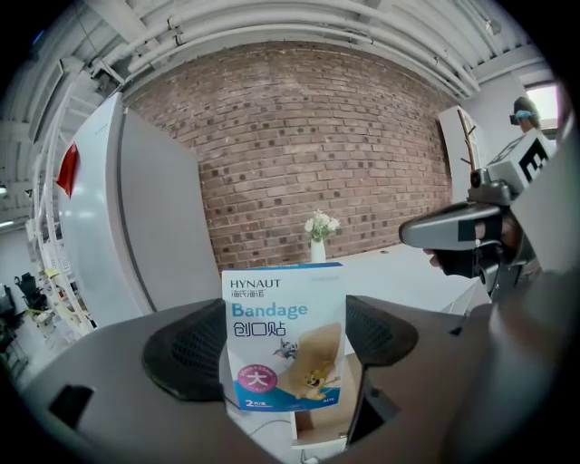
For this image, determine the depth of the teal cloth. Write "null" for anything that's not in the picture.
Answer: null
What's the range from the camera to the surface at (305, 159)?
Answer: Approximately 762 millimeters.
Compute the depth of the surface at (365, 188) in camera coordinates.
Answer: Looks like 820 millimeters.
Work out how far the small blue-and-white bandage box is from the camera's viewpoint. Write "null" for anything that's not in the picture.
Answer: Somewhere near 76 millimeters.
